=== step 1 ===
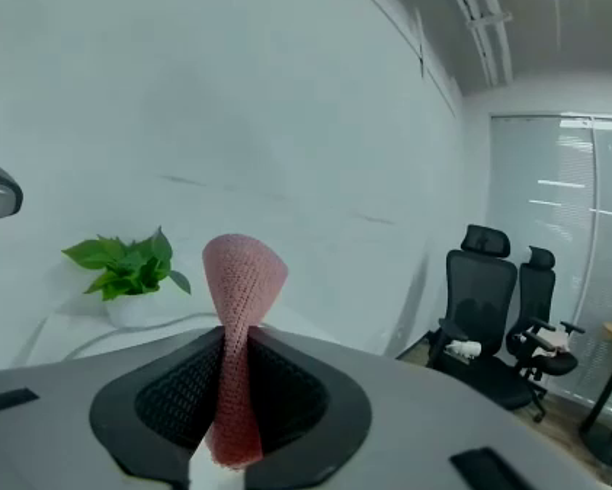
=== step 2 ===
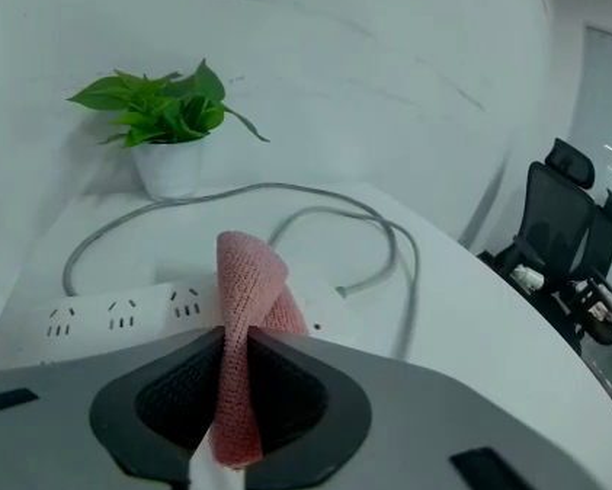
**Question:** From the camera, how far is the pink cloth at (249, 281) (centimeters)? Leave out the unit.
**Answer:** 11

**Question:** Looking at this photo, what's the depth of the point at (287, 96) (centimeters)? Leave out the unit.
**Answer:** 32

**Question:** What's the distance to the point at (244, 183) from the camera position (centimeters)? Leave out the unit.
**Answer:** 38

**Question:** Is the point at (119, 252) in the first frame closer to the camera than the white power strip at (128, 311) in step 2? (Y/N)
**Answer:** N

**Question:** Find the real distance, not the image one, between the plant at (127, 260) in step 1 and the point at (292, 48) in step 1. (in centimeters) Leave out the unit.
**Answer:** 70

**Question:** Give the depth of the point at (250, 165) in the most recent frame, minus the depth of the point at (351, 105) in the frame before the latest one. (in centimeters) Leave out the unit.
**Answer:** -34

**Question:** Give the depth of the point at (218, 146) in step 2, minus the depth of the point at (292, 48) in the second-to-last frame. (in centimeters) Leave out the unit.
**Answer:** -18

